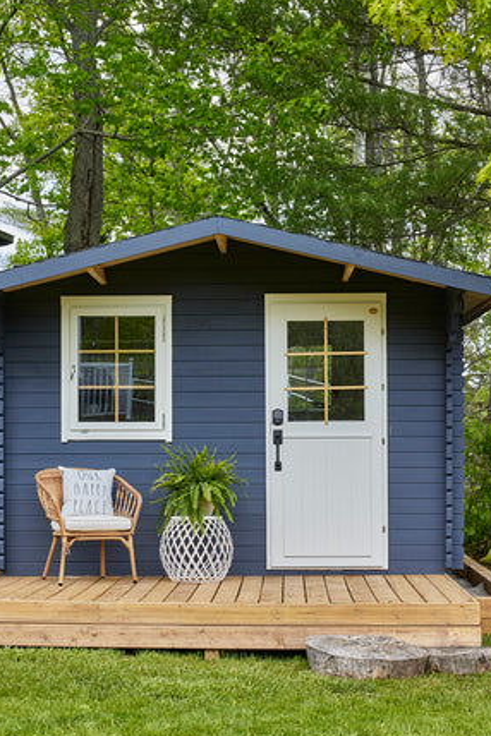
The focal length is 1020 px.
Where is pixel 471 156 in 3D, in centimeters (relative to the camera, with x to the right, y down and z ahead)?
(196, -184, 888)

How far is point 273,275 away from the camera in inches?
270

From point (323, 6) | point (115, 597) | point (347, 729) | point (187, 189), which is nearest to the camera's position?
point (347, 729)

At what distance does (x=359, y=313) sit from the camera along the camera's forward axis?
6.80 metres

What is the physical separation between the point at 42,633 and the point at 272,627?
128 centimetres

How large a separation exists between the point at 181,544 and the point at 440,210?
182 inches

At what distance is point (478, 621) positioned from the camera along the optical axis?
5.60 meters

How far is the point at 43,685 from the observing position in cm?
494

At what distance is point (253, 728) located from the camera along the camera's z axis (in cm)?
433

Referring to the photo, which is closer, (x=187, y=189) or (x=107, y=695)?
(x=107, y=695)

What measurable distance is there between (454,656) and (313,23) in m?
6.57

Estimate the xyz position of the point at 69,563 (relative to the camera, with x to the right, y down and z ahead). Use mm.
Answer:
(-1182, 1313, 6872)

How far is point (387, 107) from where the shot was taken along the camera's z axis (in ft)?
29.7

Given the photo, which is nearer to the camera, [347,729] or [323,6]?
[347,729]

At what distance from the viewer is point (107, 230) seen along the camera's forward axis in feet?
52.4

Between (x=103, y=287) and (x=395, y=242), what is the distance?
14.5 ft

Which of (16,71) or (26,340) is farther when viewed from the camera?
(16,71)

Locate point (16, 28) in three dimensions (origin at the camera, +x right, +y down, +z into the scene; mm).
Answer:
(-2623, -3891, 11533)

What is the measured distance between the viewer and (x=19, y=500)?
22.5 feet

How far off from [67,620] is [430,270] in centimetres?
297

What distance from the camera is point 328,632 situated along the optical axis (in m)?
5.64

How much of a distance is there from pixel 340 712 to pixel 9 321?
11.8 feet

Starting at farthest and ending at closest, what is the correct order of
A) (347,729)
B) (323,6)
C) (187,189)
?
(187,189)
(323,6)
(347,729)
